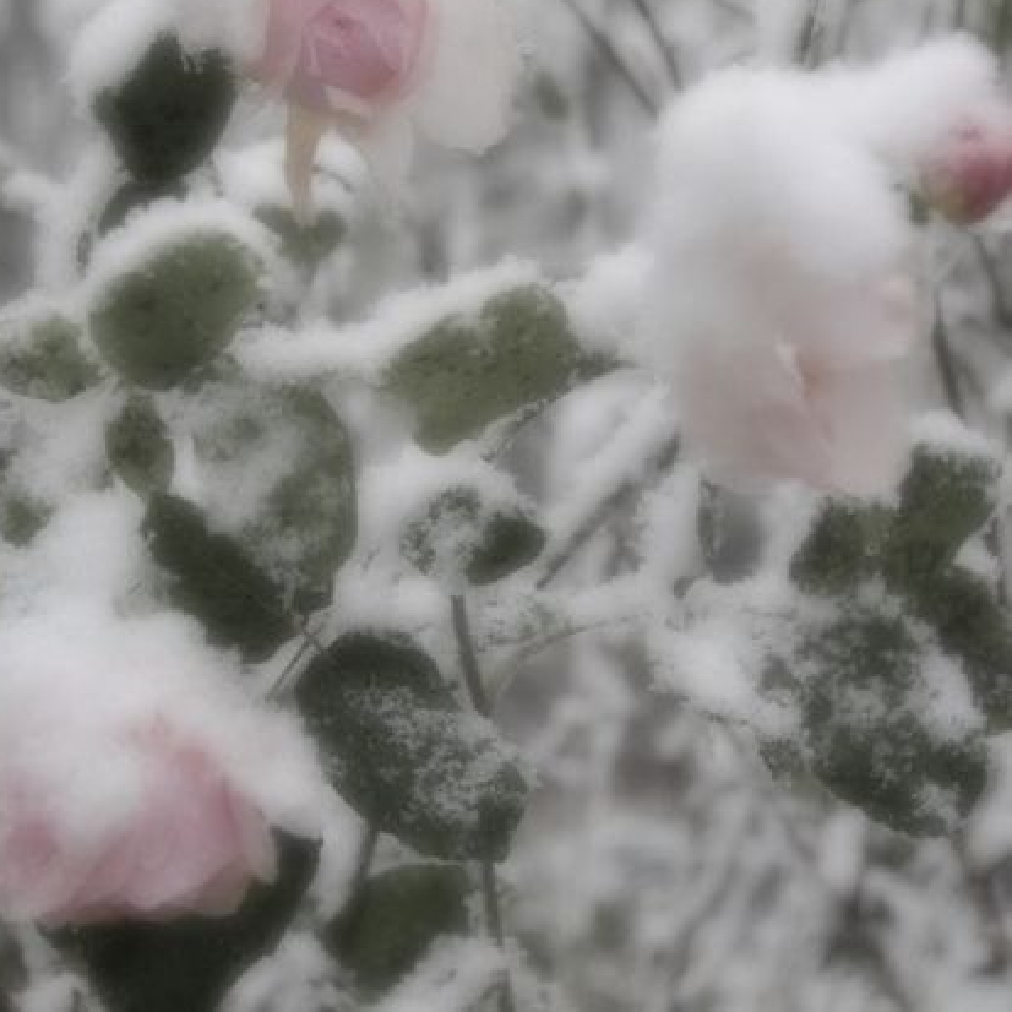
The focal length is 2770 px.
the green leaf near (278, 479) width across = 3.6 cm
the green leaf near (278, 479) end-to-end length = 5.8 cm
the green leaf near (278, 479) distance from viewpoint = 64.2 cm
